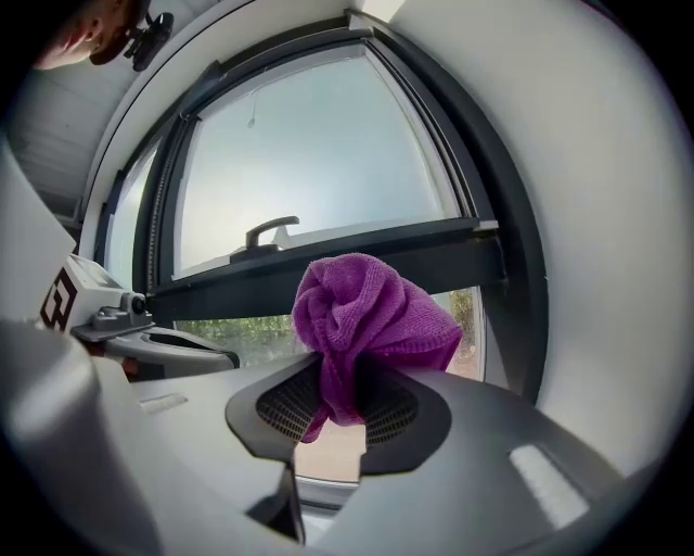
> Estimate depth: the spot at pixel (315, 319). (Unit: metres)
roughly 0.095 metres
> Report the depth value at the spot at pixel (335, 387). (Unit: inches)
roughly 3.4 inches
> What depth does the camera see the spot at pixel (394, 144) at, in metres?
roughly 0.280 metres
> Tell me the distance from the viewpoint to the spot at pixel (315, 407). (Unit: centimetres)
roughly 8.7 centimetres
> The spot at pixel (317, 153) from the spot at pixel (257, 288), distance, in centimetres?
roughly 29.5 centimetres
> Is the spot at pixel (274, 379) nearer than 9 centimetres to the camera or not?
yes
